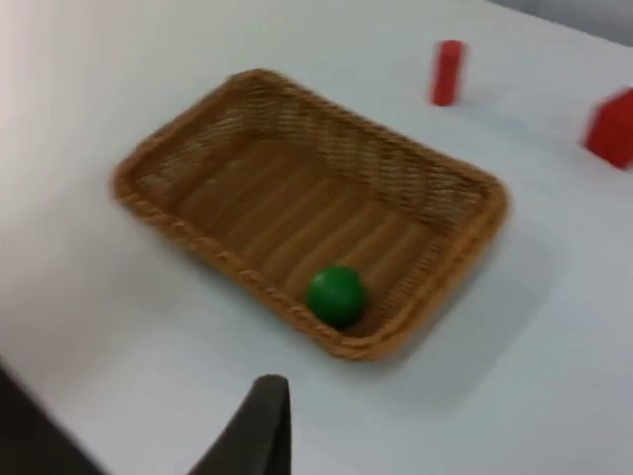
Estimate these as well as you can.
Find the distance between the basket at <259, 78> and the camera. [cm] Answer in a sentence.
The depth is 57.9cm.
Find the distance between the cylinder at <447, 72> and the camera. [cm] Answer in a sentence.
The depth is 61.0cm.
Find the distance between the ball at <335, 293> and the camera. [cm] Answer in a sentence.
The depth is 44.3cm.
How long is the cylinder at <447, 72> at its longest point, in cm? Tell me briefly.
Roughly 6.8cm.
